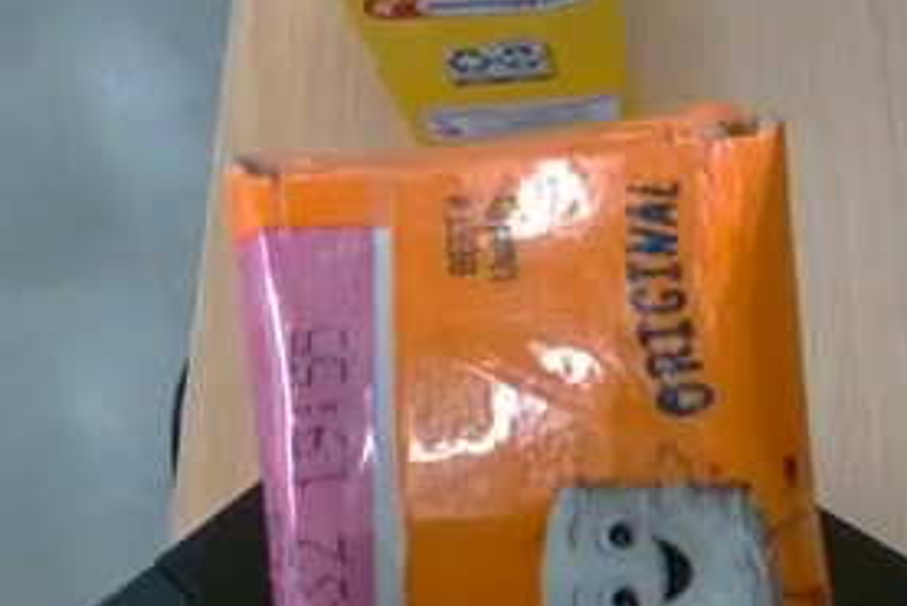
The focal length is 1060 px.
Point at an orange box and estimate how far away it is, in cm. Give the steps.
Location: (551, 581)
Edge pixels: (269, 537), (811, 489)
Span in pixels = sqrt((811 - 269)^2 + (537 - 489)^2) = 544 px
Physical span: about 3.5 cm
Depth = focal length * physical span / span in pixels = 1060 * 3.5 / 544 = 6.8 cm
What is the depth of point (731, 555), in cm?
6.4
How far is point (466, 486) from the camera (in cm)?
6.7
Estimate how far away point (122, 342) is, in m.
1.396
